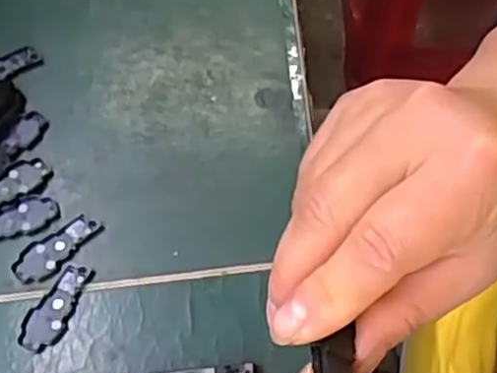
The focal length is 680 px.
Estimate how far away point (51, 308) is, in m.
0.28
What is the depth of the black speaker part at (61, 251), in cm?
29.6
